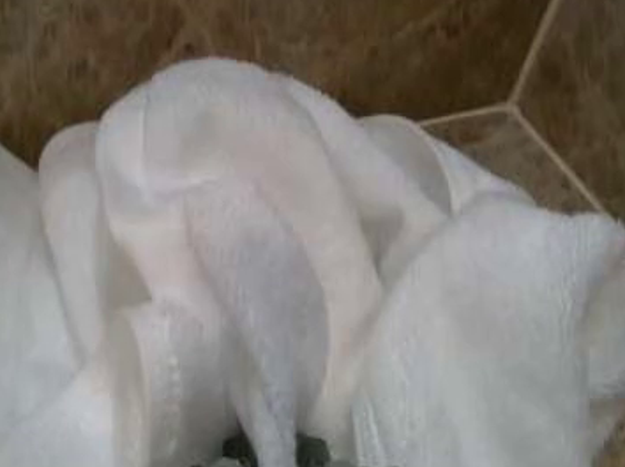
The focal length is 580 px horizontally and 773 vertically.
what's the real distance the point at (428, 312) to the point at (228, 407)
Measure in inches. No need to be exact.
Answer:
About 3 in
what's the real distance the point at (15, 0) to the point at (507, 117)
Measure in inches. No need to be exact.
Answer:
About 14 in
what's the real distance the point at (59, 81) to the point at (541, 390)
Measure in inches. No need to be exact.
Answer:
About 9 in
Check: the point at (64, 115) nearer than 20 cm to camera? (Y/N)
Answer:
N
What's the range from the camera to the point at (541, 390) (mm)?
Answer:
About 202 mm
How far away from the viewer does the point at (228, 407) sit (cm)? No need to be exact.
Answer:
About 19 cm
